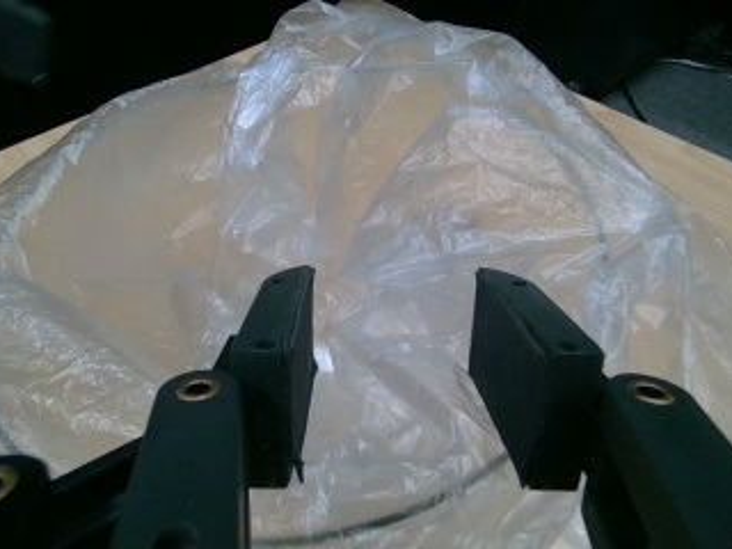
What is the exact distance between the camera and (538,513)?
22.4 cm

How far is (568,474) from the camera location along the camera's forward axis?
73 millimetres

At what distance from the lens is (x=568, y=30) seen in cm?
138.0

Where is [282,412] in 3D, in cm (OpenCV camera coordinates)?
(-1.2, 2.0, 7.0)

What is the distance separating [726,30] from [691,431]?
229.9 centimetres

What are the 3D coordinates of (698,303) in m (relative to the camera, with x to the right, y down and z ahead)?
(0.193, 0.017, 0.293)

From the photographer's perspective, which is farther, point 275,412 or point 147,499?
point 275,412

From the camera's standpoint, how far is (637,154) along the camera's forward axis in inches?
15.27

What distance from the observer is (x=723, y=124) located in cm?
145.8

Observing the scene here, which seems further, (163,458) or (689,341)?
(689,341)

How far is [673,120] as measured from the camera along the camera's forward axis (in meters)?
1.486

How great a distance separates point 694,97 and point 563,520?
1.751 m

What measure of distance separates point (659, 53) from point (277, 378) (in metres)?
1.988

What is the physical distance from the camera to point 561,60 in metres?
1.452

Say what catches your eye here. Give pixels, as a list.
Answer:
- bag (417, 172)

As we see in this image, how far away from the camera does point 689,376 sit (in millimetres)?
264

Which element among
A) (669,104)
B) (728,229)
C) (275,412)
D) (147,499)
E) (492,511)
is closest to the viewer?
(147,499)

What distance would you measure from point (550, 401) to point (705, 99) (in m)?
1.876
